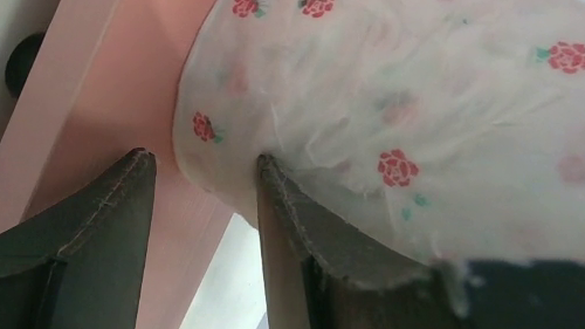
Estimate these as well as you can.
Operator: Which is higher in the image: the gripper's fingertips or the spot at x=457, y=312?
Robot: The gripper's fingertips.
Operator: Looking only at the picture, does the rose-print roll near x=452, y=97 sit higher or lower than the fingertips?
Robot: Higher.
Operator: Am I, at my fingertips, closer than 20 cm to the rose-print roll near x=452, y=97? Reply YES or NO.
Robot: YES.
